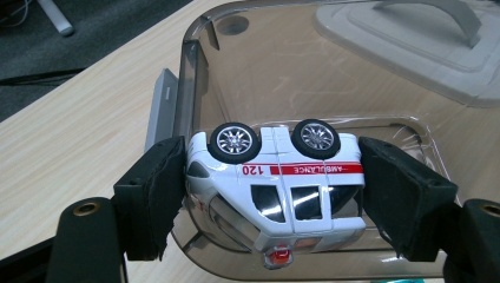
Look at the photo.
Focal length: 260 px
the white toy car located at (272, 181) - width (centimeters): 5.7
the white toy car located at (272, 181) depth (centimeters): 8.5
